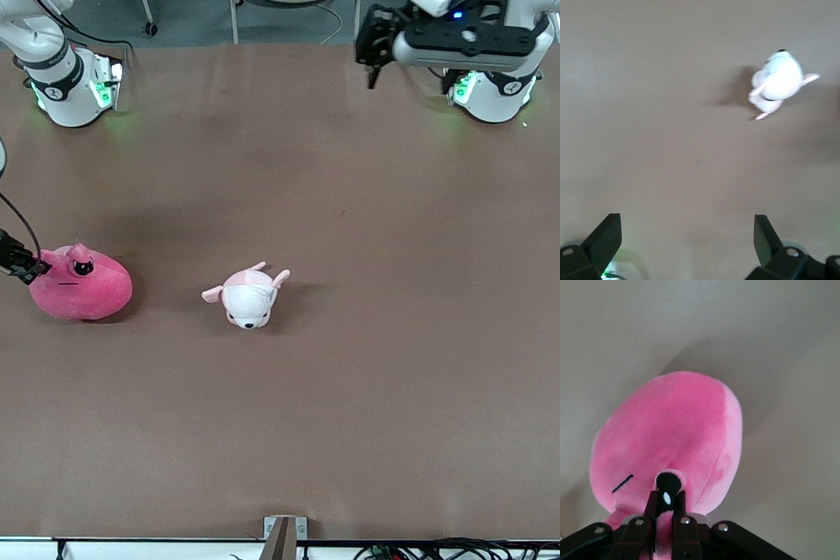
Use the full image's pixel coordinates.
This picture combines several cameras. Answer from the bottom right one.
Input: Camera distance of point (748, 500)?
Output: approximately 0.39 meters
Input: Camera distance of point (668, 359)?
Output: approximately 0.30 meters
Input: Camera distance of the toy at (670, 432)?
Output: approximately 0.17 meters
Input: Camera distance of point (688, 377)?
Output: approximately 0.21 meters
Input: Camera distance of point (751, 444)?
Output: approximately 0.35 meters
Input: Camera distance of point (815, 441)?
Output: approximately 0.36 meters
